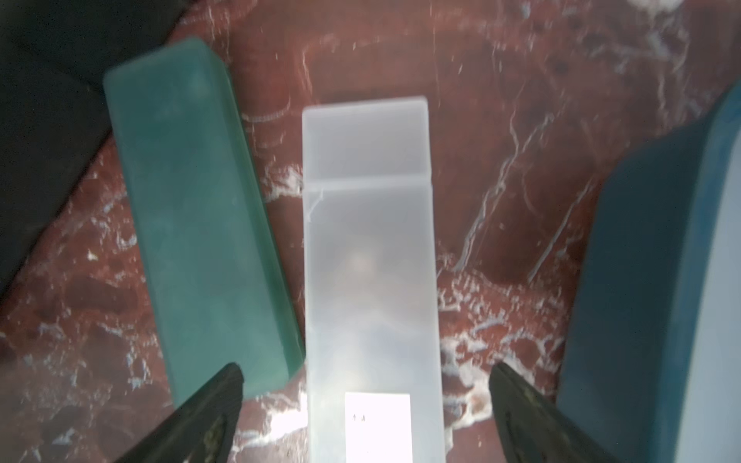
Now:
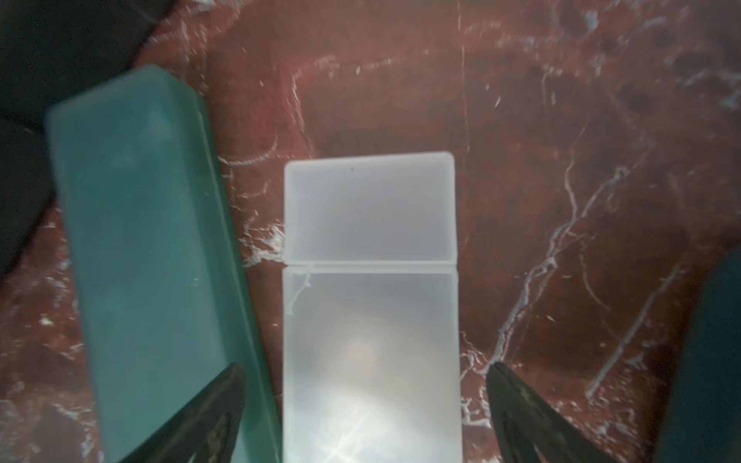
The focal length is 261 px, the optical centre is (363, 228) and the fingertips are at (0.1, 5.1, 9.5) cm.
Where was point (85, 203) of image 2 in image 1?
[139, 144]
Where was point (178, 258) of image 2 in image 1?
[218, 185]
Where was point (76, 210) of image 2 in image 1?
[131, 151]
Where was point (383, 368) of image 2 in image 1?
[376, 267]
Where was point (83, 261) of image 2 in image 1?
[138, 190]
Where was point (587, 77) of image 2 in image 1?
[523, 51]
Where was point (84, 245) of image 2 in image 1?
[138, 177]
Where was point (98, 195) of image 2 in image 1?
[150, 138]
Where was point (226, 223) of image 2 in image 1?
[252, 165]
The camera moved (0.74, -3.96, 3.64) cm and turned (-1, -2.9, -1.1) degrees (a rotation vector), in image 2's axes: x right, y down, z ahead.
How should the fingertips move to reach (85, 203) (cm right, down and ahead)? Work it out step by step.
Match in image 1: (139, 144)
Lens distortion: small
Without the rotation = (139, 144) rotated by (1, 2.9, 1.1) degrees = (161, 138)
Shift in x = 161 - 85 = 76 px
Pixels from centre = 161 - 363 = -202 px
Depth = (focal length · move right - pixels from centre · move ahead) / shift = (261 · 0.74 - (-202) · 3.64) / 76 = (193.14 - (-735.28)) / 76 = 928.42 / 76 = 12.2 cm
Right of the camera = (x - centre x) · depth / focal length = (85 - 363) · 12.2 / 261 = -13.0 cm
Down from the camera = (y - centre y) · depth / focal length = (203 - 228) · 12.2 / 261 = -1.2 cm
From the fingertips = (right, down, depth) - fingertips = (-13.0, -1.2, 12.2) - (0.1, 5.1, 9.5) = (-13.1, -6.3, 2.7) cm
If I closed now, would that point be between the fingertips? no
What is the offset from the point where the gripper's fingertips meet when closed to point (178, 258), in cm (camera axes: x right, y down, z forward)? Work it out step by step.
Match in image 1: (218, 185)
Lens distortion: small, but non-square pixels can throw off triangulation
Depth by eye ≈ 11.4 cm
Right of the camera = (x - centre x) · depth / focal length = (178 - 363) · 11.4 / 261 = -8.1 cm
Down from the camera = (y - centre y) · depth / focal length = (258 - 228) · 11.4 / 261 = 1.3 cm
From the fingertips = (right, down, depth) - fingertips = (-8.1, 1.3, 11.4) - (0.1, 5.1, 9.5) = (-8.2, -3.8, 1.9) cm
If I closed now, would that point be between the fingertips? no
